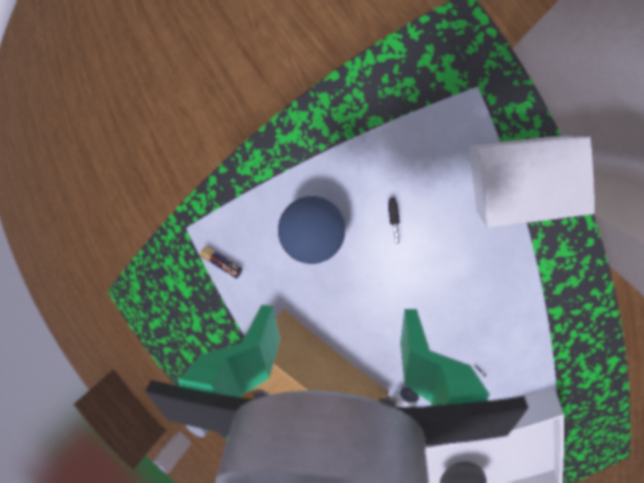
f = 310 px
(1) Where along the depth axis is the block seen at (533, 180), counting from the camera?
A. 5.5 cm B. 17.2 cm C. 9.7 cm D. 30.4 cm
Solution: B
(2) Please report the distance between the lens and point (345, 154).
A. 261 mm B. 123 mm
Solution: A
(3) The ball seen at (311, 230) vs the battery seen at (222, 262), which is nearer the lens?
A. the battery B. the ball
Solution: B
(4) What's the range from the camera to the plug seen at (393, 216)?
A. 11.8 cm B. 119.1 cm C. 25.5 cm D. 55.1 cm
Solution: C
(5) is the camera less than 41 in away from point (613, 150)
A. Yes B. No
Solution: A
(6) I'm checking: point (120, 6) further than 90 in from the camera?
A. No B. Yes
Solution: A
